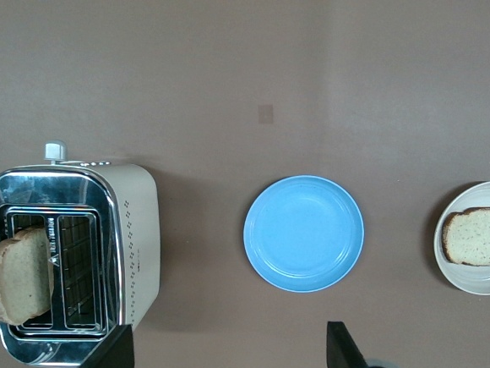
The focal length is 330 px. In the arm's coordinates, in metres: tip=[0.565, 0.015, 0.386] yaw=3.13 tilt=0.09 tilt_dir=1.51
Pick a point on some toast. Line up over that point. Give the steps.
Toast: pixel (18, 275)
Spot straight below the gripper: (247, 203)
Gap right in the image ≈ -0.252 m
Gap up in the image ≈ -0.042 m
Image right, in the arm's axes = (cos(yaw), sin(yaw)) = (cos(3.13), sin(3.13)) = (-1.000, 0.012)
Image up, in the arm's axes = (-sin(yaw), cos(yaw)) = (-0.012, -1.000)
Move = gap right × image right + gap up × image up = -0.252 × (-1.000, 0.012) + (-0.042) × (-0.012, -1.000) = (0.253, 0.039) m
New position = tip + move = (0.565, 0.015) + (0.253, 0.039) = (0.818, 0.054) m
Length of the move = √(0.253² + 0.039²) = 0.256 m
Lined up to begin with (within 0.02 m)? 0.256 ≥ 0.02, so no
